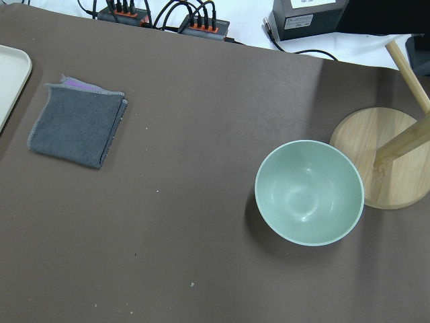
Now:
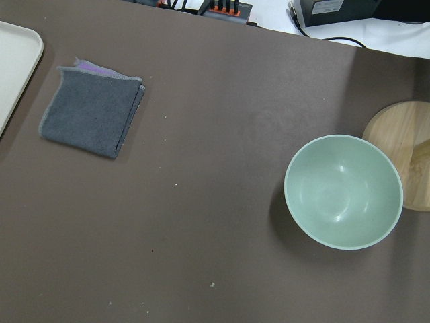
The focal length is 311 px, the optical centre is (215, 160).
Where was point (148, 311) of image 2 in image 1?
[131, 312]
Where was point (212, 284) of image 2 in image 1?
[192, 284]
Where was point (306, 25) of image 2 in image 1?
[281, 39]
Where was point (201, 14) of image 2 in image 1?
[181, 32]
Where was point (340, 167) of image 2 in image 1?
[308, 170]
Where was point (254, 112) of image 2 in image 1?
[229, 122]
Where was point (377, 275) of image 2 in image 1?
[346, 270]
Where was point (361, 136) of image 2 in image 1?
[329, 141]
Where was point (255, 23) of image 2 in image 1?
[232, 39]
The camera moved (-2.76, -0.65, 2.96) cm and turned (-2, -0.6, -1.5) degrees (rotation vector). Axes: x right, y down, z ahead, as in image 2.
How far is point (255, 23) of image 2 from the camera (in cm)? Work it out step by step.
Same point in image 1: (232, 39)
Lens distortion: small
Without the rotation = (232, 39) rotated by (2, 0.6, 1.5) degrees = (239, 27)
Shift in x = 239 - 255 = -16 px
Pixels from centre = 239 - 215 = 24 px
Depth = (focal length * move right - pixels from centre * move ahead) / shift = (311 * (-2.76) - 24 * 2.96) / (-16) = (-858.36 - 71.04) / (-16) = -929.4 / (-16) = 58.1 cm
